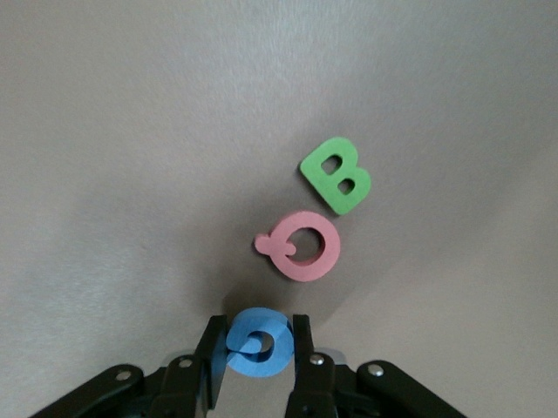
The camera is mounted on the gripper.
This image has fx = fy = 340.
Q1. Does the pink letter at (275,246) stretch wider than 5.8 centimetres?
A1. no

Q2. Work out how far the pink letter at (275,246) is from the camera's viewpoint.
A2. I'd say 152 millimetres.

